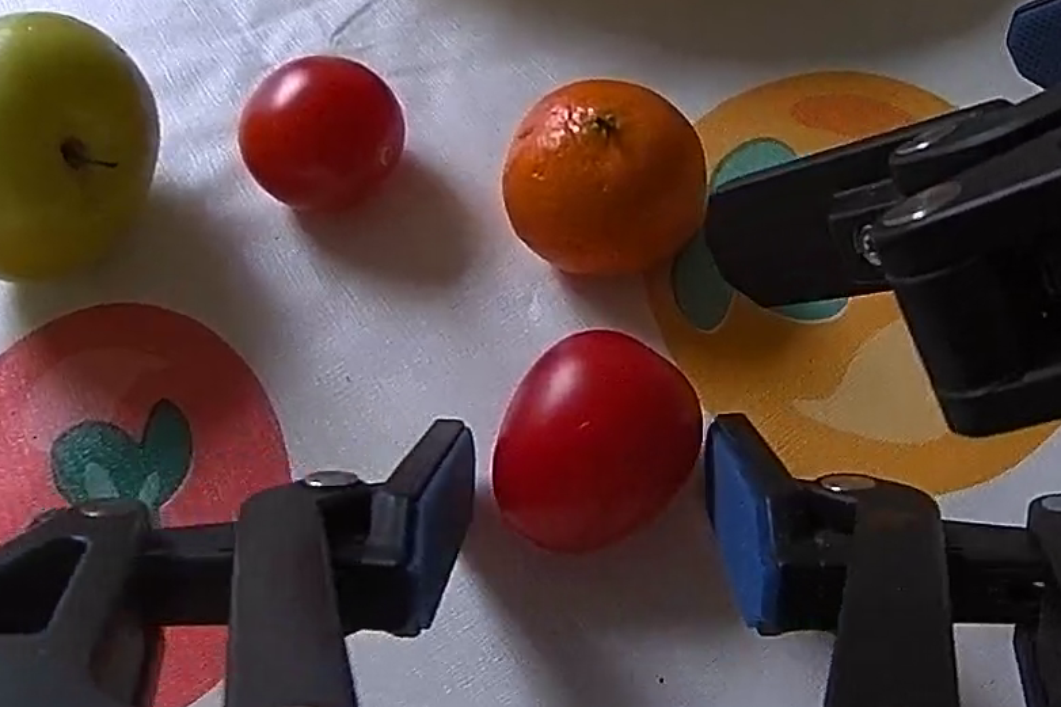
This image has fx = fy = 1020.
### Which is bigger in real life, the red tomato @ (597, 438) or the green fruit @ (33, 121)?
The green fruit.

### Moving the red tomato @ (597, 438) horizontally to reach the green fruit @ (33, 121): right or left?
Left.

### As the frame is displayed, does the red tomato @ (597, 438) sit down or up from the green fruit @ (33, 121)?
Down.

